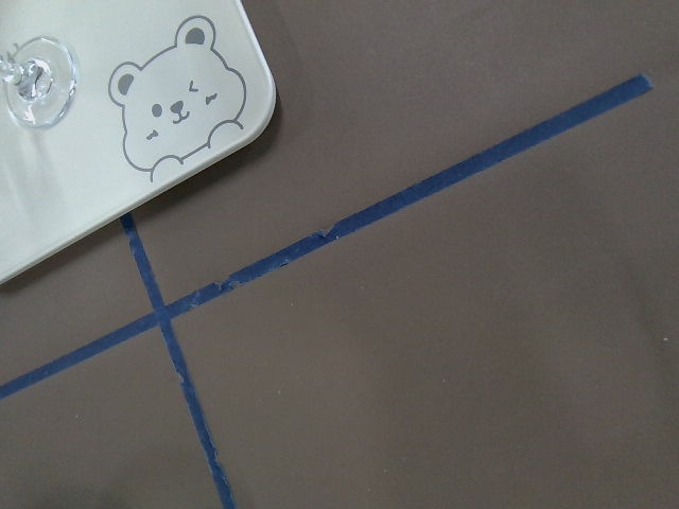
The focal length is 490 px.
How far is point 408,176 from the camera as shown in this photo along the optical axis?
0.956 ft

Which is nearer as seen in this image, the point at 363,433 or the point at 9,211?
the point at 363,433

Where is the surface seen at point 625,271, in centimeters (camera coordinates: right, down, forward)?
(14.9, 1.0, 25.6)

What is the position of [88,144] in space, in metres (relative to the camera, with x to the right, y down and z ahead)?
(-0.186, -0.080, 0.362)

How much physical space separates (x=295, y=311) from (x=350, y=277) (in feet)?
0.14

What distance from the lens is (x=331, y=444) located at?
0.992ft

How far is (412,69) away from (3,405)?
395mm

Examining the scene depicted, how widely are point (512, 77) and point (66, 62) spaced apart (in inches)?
12.61

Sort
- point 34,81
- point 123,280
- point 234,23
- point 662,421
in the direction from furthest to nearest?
point 34,81
point 123,280
point 234,23
point 662,421

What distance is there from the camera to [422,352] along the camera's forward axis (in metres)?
0.29

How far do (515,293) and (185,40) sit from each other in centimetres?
27.3

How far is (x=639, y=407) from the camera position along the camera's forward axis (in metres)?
0.25

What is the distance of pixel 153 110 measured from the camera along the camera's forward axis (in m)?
0.34

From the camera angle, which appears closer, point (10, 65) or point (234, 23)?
point (234, 23)

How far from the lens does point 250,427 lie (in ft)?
1.05

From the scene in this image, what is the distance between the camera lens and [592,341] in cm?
26.0

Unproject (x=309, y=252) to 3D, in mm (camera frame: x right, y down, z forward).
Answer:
(-20, 0, 309)

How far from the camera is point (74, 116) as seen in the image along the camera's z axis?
36.7 centimetres

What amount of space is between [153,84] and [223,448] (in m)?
0.26

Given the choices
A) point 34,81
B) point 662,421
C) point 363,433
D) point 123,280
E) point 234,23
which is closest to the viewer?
point 662,421

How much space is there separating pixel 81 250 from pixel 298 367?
190 mm

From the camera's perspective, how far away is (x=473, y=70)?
28.1cm

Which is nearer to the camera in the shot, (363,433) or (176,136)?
(363,433)
